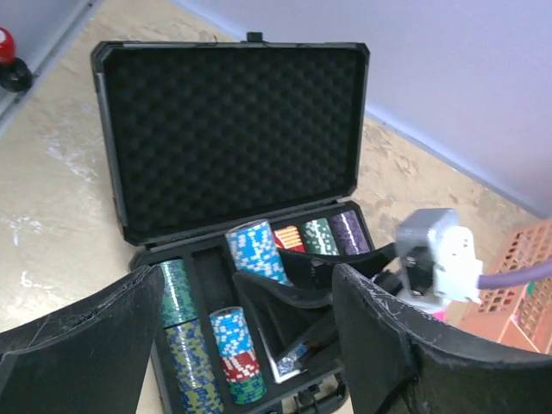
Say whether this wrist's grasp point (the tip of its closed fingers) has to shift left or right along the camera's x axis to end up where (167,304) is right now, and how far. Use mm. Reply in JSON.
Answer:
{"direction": "left", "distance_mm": 105}

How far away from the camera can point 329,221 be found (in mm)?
526

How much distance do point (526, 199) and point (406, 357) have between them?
898 mm

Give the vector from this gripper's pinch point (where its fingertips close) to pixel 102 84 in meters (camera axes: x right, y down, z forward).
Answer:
(-0.150, -0.140, 0.191)

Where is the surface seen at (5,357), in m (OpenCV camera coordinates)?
(-0.043, 0.024, 0.057)

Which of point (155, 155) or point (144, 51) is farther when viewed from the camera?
point (155, 155)

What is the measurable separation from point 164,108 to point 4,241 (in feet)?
0.770

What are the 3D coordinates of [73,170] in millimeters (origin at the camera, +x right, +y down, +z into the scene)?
(-255, -46, 457)

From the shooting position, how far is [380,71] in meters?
0.640

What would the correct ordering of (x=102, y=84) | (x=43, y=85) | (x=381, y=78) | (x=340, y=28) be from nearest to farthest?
1. (x=102, y=84)
2. (x=43, y=85)
3. (x=340, y=28)
4. (x=381, y=78)

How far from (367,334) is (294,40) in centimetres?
62.1

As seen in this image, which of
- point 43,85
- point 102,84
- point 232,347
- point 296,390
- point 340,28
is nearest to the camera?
point 102,84

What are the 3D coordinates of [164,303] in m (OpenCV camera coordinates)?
(-0.121, 0.104, 0.394)

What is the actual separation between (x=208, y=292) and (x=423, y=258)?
0.304m

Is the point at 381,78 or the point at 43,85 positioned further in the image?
the point at 381,78

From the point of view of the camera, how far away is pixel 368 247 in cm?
54.3

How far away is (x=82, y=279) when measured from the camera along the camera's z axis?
42.2 centimetres

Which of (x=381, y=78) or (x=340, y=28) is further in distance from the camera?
(x=381, y=78)

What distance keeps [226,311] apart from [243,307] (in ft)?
0.069

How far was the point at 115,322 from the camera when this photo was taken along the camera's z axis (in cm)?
9.8

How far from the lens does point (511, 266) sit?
2.212ft

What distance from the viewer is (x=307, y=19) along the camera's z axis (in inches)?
23.36

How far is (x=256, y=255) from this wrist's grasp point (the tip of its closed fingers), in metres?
0.166

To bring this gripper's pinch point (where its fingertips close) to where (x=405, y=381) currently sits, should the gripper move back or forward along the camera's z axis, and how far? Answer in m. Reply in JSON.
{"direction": "back", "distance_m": 0.073}

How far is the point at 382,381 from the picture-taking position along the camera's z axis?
0.290 feet

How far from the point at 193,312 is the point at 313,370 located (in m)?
0.176

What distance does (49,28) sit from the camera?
1.709 feet
